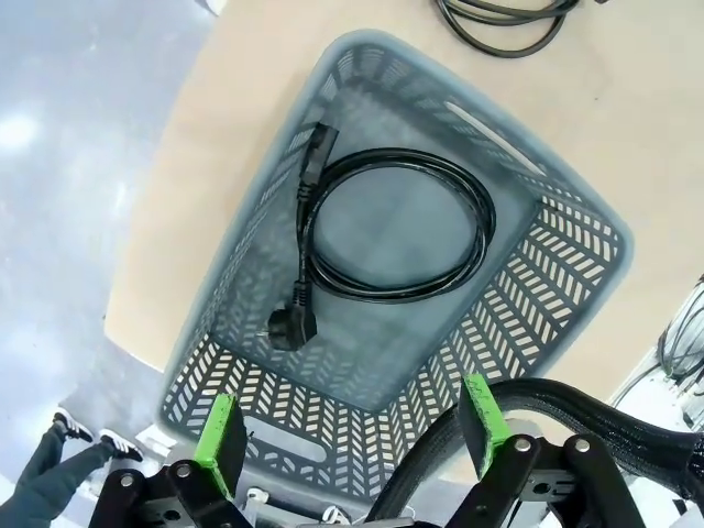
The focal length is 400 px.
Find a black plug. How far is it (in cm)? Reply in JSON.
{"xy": [292, 325], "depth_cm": 32.4}
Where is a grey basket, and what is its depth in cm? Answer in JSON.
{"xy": [336, 409], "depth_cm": 38.6}
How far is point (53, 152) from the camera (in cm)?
99.5
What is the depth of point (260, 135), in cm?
29.7
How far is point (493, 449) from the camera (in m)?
0.093
